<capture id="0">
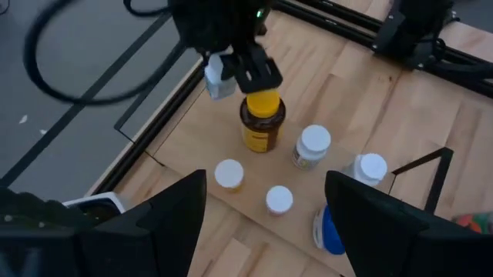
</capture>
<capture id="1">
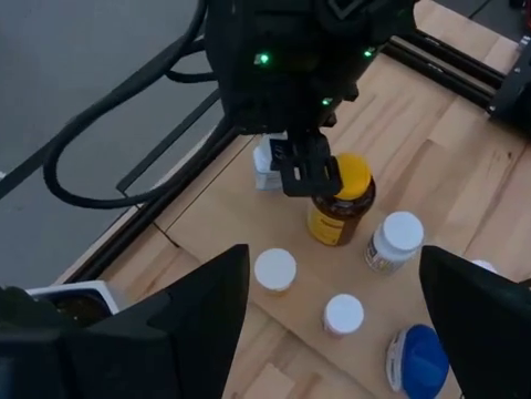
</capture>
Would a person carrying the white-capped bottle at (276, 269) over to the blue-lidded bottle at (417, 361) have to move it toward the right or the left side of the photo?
Right

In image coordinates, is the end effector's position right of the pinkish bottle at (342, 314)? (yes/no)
No

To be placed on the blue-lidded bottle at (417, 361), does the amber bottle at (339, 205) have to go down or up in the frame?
Down

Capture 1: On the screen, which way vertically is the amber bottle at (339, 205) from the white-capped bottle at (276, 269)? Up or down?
Up

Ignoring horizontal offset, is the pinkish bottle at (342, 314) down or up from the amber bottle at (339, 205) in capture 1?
Down

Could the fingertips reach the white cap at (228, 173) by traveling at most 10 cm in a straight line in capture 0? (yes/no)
No

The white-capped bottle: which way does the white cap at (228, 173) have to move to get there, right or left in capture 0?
Right

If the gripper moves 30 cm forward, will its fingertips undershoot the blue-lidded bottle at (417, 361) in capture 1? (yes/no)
No

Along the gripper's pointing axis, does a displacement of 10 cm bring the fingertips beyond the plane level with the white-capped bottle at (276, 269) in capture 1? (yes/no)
No

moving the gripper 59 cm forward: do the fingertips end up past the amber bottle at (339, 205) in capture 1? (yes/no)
Yes

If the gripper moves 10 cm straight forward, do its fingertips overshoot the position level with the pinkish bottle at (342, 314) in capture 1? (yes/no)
No

